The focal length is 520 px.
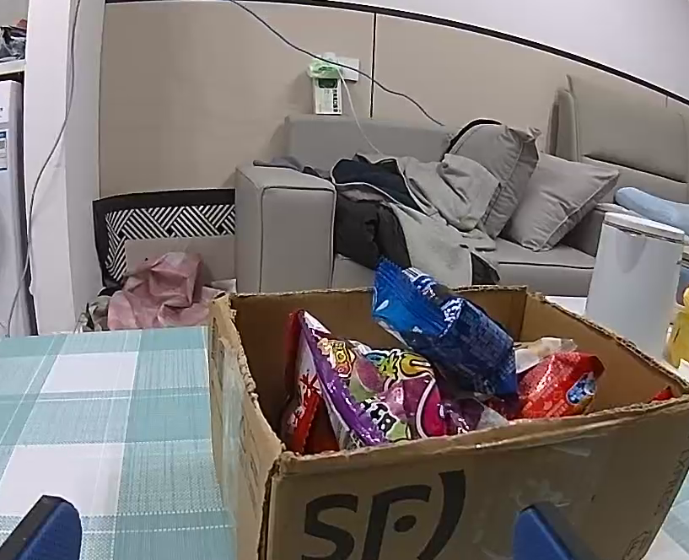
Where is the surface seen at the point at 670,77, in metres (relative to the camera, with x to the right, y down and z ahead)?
(2.398, -1.563, 3.051)

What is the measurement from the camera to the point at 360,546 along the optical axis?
176 mm

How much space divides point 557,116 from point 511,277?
1620 millimetres

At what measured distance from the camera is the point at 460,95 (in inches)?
106.33

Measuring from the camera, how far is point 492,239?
208.5 centimetres

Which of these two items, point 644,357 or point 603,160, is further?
point 603,160

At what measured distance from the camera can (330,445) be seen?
237 millimetres

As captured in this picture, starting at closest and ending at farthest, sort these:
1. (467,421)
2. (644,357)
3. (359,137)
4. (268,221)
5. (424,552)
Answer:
(424,552), (467,421), (644,357), (268,221), (359,137)

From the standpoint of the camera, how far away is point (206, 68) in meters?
2.306

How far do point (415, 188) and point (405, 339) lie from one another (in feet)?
5.576

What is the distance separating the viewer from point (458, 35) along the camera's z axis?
262.9 centimetres

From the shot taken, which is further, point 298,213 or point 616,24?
point 616,24

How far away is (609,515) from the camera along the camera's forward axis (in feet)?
0.717

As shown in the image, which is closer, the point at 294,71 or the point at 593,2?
the point at 294,71

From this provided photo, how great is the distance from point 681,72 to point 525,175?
2268mm

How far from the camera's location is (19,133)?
1.419 meters

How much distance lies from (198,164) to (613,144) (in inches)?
93.77

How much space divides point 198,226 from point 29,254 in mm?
943

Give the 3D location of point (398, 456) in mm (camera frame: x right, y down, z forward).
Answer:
(19, 59, 167)

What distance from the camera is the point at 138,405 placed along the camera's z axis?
42.3cm

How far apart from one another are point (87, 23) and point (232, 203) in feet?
3.512

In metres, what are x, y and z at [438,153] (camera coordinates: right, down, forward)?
(0.466, -0.635, 2.500)

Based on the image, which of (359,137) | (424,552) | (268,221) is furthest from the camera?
(359,137)
